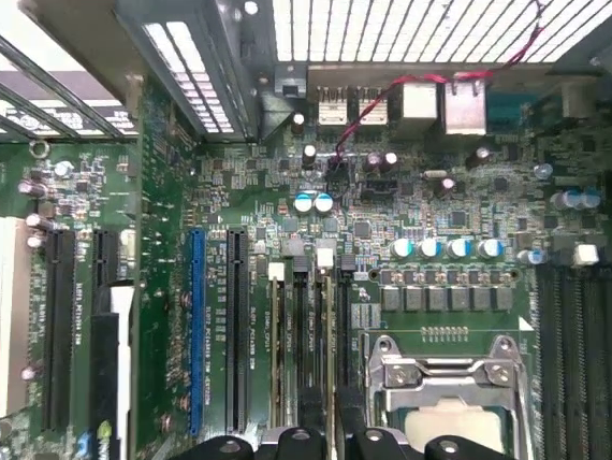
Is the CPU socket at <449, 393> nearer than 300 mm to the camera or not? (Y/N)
Y.

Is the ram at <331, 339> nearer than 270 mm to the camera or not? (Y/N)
Y.

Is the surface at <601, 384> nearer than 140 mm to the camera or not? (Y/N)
N.

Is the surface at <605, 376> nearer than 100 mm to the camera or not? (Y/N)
N.

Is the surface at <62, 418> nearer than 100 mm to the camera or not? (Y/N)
N.

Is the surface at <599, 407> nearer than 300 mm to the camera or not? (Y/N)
Y.

